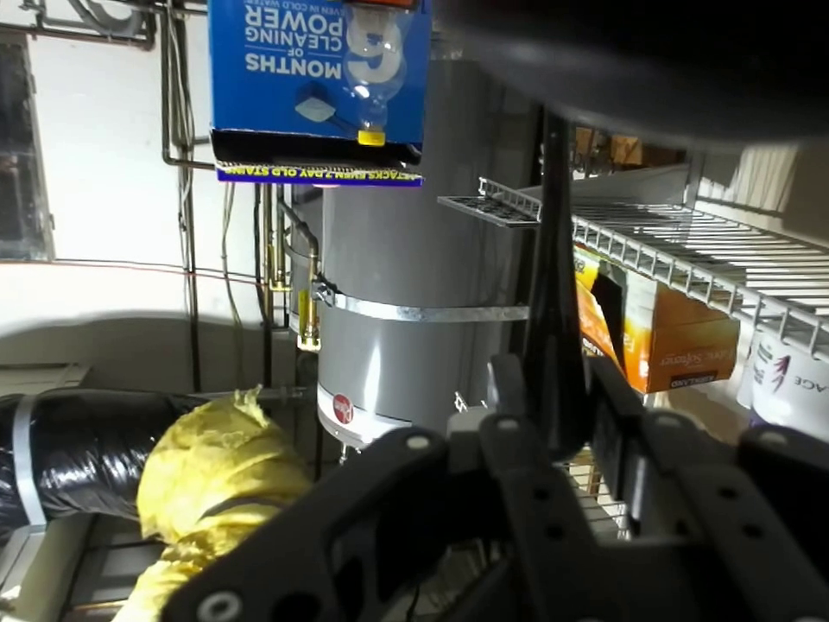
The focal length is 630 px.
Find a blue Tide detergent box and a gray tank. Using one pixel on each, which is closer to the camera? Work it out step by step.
Blue Tide detergent box: at (320, 61), depth ≈ 85.8 cm
Gray tank: at (413, 256), depth ≈ 137.4 cm
Compare the depths: 85.8 < 137.4
Answer: blue Tide detergent box
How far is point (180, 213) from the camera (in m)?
2.337
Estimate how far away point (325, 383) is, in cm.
158.5
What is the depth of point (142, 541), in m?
2.093
